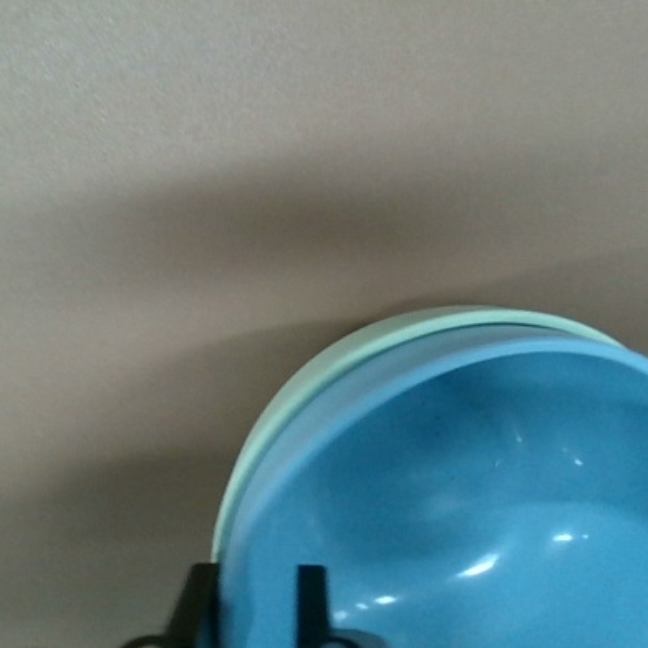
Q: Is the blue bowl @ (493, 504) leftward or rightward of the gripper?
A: right
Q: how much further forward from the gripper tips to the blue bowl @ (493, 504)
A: 5.4 centimeters
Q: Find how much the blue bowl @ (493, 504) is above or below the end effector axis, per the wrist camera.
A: up 0.9 centimeters
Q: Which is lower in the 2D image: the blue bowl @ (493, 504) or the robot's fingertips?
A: the robot's fingertips
